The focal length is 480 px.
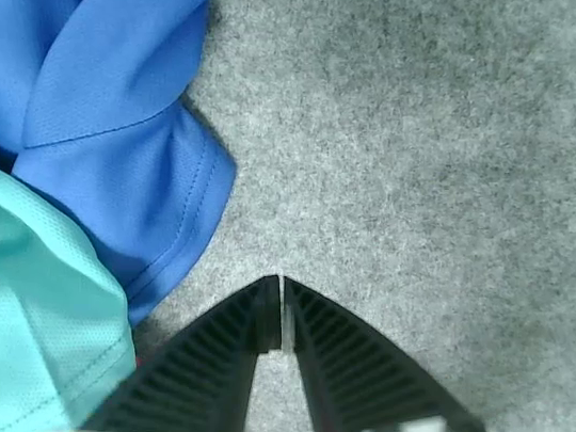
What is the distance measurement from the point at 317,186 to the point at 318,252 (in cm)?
3.1

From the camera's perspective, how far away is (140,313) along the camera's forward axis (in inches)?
8.67

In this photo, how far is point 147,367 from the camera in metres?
0.095

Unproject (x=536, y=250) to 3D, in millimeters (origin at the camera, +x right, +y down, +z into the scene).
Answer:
(111, 15, 213)

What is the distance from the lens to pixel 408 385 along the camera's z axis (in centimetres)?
8.7

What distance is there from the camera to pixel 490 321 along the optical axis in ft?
0.740

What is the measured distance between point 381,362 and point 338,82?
128 mm

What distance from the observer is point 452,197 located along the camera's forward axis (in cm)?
20.6

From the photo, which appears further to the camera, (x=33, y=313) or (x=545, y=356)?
(x=545, y=356)

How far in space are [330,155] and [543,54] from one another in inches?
3.62

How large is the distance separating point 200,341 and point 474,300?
0.525ft

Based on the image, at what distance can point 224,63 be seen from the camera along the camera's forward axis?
19.1 centimetres

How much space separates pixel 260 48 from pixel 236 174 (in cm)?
5.2

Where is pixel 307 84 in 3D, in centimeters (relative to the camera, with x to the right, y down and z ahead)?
(0.8, -5.3, 19.2)

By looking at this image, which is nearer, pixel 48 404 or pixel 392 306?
pixel 48 404

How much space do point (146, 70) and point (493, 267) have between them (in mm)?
167

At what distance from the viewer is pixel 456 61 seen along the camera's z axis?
0.187 m

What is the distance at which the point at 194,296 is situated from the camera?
0.226m

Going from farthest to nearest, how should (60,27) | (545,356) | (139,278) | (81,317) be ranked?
1. (545,356)
2. (139,278)
3. (81,317)
4. (60,27)

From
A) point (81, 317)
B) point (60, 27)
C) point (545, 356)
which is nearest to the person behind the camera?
point (60, 27)

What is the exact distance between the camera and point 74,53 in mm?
153

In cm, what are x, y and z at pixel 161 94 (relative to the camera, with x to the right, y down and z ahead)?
(-4.3, -4.1, 16.5)
